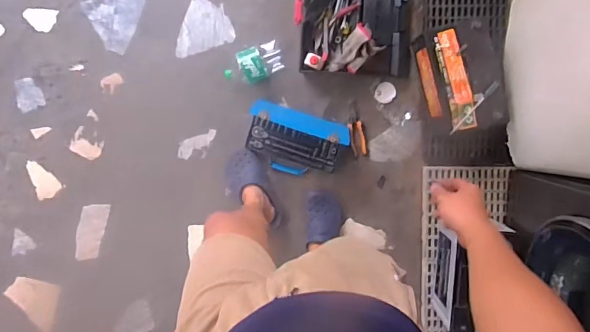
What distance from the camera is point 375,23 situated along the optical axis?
1.335 metres

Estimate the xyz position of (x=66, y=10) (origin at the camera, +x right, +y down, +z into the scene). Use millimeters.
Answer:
(-750, -510, 1386)

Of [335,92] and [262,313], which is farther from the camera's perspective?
[335,92]

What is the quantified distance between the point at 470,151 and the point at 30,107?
4.669ft

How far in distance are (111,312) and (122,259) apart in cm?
17.3

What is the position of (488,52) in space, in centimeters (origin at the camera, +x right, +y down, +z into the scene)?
(53.1, -31.1, 116.2)

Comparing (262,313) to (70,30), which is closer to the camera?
(262,313)

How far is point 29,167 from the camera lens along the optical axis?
1.429 meters

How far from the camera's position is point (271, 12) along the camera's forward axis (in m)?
1.353

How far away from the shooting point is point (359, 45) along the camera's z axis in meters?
1.242

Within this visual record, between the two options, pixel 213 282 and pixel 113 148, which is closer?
pixel 213 282

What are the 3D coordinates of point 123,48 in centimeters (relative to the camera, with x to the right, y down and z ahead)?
(-55.4, -38.2, 137.6)

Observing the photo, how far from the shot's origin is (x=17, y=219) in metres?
1.457

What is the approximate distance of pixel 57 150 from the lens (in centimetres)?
143.0

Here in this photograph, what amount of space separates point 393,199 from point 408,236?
0.132 metres

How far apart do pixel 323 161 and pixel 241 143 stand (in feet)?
0.888

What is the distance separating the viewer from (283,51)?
1350 mm

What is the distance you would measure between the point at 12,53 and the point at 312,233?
1.138 metres

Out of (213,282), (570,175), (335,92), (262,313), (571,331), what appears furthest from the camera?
(335,92)

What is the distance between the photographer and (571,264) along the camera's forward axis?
40.48 inches

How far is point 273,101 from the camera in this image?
137.5 centimetres

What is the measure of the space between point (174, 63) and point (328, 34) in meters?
0.502

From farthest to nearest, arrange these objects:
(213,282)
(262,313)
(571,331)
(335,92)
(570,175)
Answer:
1. (335,92)
2. (570,175)
3. (213,282)
4. (262,313)
5. (571,331)
